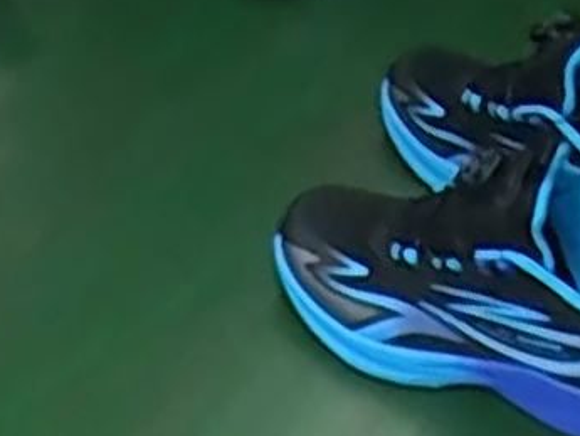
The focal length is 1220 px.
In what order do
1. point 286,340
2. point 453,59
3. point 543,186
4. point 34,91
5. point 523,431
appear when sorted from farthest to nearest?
1. point 34,91
2. point 453,59
3. point 286,340
4. point 523,431
5. point 543,186

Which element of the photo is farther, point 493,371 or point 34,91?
point 34,91

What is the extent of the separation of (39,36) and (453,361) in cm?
48.7

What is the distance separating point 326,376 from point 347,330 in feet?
0.11

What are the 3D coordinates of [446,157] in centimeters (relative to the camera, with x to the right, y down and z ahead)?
(9.2, -3.6, 71.2)

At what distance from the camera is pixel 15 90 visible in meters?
0.87

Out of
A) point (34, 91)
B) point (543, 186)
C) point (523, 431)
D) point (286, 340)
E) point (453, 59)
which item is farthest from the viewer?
point (34, 91)

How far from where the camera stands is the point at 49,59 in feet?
2.97

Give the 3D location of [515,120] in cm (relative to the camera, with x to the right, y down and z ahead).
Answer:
(11.9, -5.2, 63.7)

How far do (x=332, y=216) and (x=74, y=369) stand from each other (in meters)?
0.16

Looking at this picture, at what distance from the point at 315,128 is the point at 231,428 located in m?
0.24

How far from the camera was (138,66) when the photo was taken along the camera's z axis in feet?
2.82

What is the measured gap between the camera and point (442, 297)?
58.5 centimetres

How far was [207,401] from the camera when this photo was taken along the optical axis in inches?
25.31

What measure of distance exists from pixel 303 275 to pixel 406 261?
64 millimetres

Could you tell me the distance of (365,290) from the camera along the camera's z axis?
61.4 centimetres

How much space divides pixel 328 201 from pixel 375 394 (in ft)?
0.36

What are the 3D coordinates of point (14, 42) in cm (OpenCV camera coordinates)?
(-20.7, -13.2, 94.4)

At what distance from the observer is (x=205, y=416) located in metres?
0.64

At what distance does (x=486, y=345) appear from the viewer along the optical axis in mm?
581

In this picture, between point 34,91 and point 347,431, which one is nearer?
point 347,431

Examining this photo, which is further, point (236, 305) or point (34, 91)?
point (34, 91)

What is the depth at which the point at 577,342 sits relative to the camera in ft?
1.80
